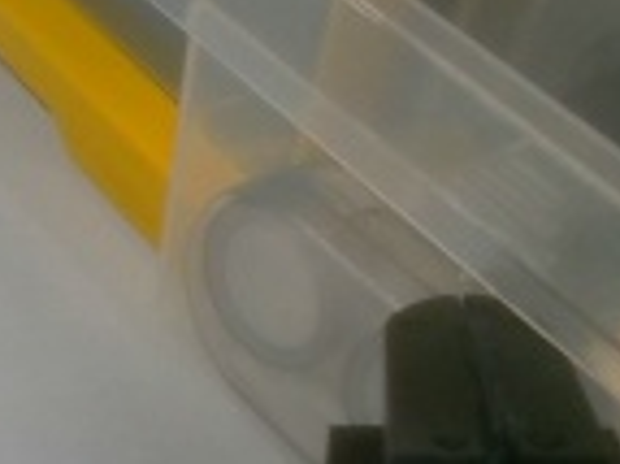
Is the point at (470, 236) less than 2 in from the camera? No
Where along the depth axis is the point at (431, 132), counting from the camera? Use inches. Approx. 3.5 in
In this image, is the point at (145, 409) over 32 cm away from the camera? No
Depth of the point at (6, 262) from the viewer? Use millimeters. Approx. 199 mm
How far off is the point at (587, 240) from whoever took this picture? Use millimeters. Approx. 82 mm
